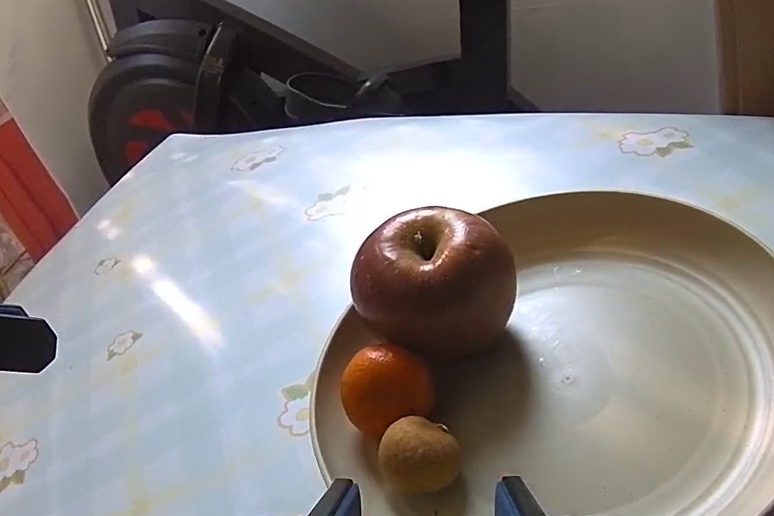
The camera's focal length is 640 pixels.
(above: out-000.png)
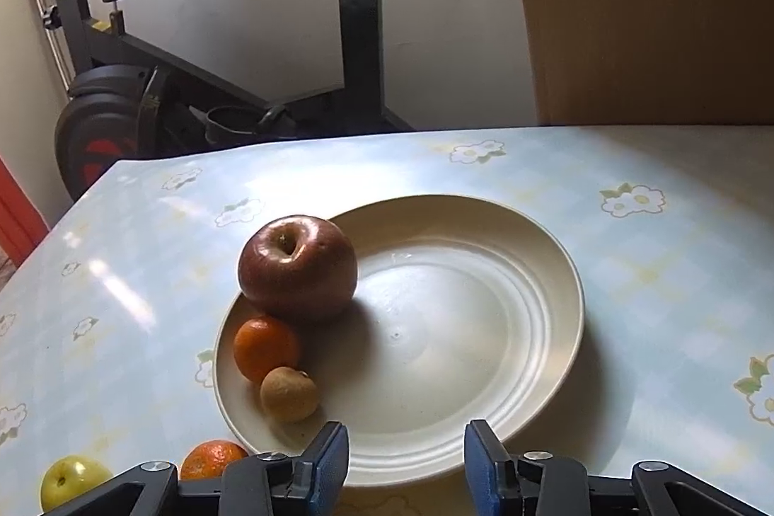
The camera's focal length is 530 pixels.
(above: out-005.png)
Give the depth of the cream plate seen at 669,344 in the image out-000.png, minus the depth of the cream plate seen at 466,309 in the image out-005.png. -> -0.045 metres
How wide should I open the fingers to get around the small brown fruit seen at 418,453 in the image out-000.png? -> ~0.029 metres
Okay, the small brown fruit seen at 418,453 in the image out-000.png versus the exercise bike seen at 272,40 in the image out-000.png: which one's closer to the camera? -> the small brown fruit
